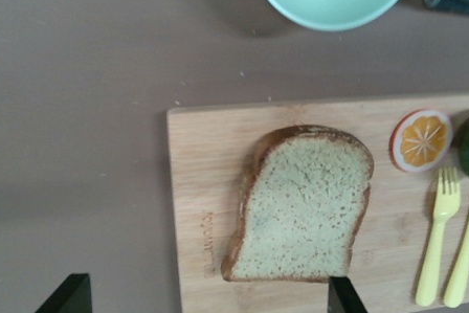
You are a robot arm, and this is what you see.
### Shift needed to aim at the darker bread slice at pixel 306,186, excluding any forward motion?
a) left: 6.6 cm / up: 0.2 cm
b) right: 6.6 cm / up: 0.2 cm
b

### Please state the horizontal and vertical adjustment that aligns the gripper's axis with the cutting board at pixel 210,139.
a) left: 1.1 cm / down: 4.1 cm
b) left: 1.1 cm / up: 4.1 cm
b

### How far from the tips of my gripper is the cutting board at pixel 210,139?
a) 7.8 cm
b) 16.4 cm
b

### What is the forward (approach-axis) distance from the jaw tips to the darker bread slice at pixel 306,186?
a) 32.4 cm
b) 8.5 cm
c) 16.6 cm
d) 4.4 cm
c

